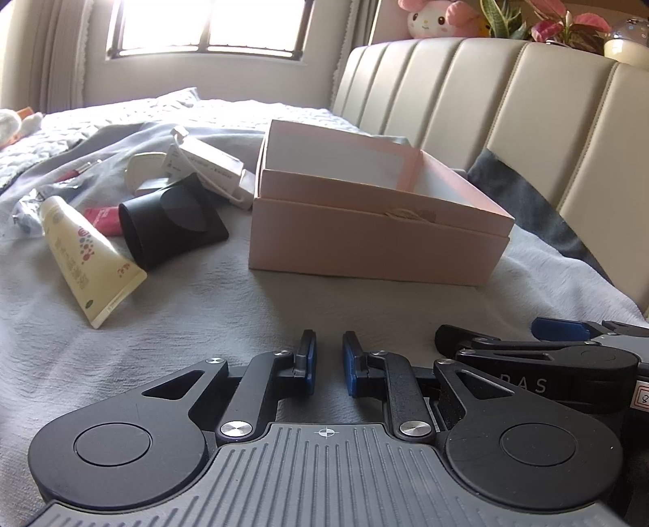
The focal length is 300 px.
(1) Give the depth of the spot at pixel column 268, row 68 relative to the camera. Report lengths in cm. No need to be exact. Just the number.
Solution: 174
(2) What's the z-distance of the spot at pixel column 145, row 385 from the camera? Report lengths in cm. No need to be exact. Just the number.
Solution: 7
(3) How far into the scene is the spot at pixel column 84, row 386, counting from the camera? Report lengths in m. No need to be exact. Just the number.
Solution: 0.10
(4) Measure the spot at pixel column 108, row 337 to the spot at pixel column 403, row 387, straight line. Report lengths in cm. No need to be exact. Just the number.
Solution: 15
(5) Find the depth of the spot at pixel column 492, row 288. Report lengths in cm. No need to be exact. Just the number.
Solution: 25
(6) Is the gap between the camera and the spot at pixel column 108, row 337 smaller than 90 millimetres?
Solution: no
